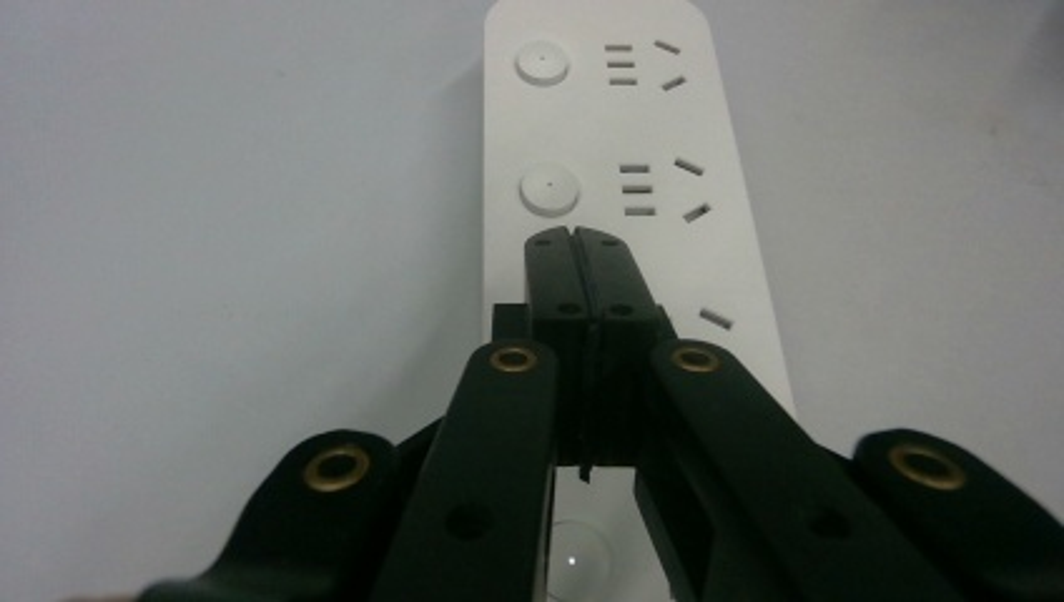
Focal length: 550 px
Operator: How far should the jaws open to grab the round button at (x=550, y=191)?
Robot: My estimate is 0.015 m.
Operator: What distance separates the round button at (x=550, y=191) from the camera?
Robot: 0.138 m, roughly.
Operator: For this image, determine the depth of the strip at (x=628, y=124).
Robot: I'd estimate 0.149 m.
